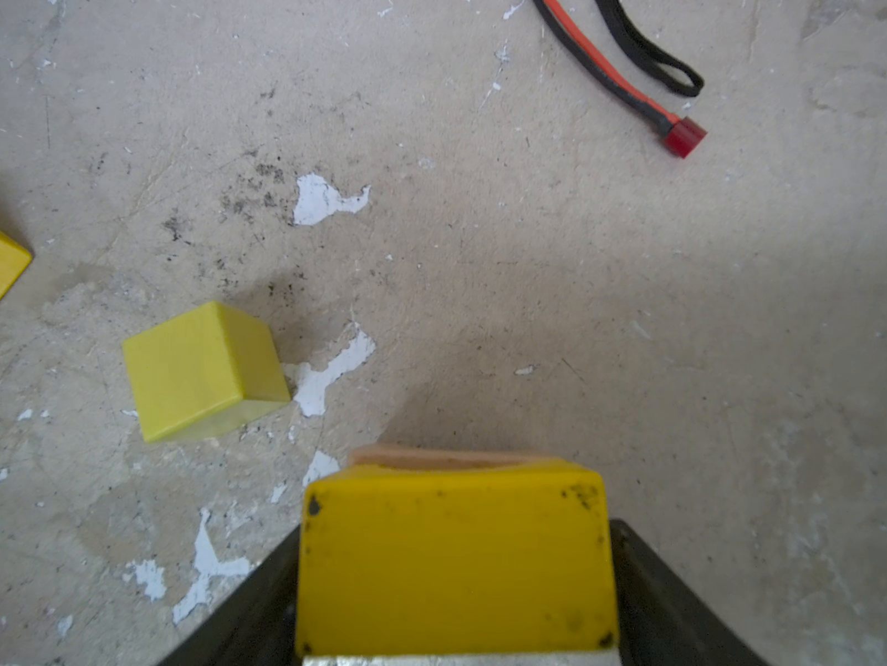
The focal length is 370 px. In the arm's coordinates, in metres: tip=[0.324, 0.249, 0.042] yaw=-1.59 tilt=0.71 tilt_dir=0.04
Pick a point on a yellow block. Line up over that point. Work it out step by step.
Yellow block: pixel (455, 554)
Spot straight below the gripper: (455, 544)
Offset right in the picture ≈ 0.001 m
Offset up in the picture ≈ 0.006 m (measured in the arm's xy plane; from this camera angle, the point appears below the landing spot)
Picture right, in the arm's axes = (cos(yaw), sin(yaw)) = (cos(-1.59), sin(-1.59)) = (-0.019, -1.000)
Picture up, in the arm's axes = (-sin(yaw), cos(yaw)) = (1.000, -0.019)
Move = offset right × picture right + offset up × picture up = 0.001 × (-0.019, -1.000) + 0.006 × (1.000, -0.019) = (0.006, -0.001) m
New position = tip + move = (0.324, 0.249) + (0.006, -0.001) = (0.330, 0.248) m
Length of the move = √(0.006² + (-0.001)²) = 0.006 m
Lined up already (within 0.02 m)? 0.006 < 0.02, so yes
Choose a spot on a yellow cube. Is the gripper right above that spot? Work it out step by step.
Yellow cube: pixel (199, 369)
Spot straight below the gripper: (455, 544)
Offset right in the picture ≈ -0.074 m
Offset up in the picture ≈ 0.043 m
Picture right, in the arm's axes = (cos(yaw), sin(yaw)) = (cos(-1.59), sin(-1.59)) = (-0.019, -1.000)
Picture up, in the arm's axes = (-sin(yaw), cos(yaw)) = (1.000, -0.019)
Move = offset right × picture right + offset up × picture up = -0.074 × (-0.019, -1.000) + 0.043 × (1.000, -0.019) = (0.044, 0.073) m
New position = tip + move = (0.324, 0.249) + (0.044, 0.073) = (0.368, 0.322) m
Length of the move = √(0.044² + 0.073²) = 0.085 m
Lined up (within 0.02 m)? 0.085 ≥ 0.02, so no
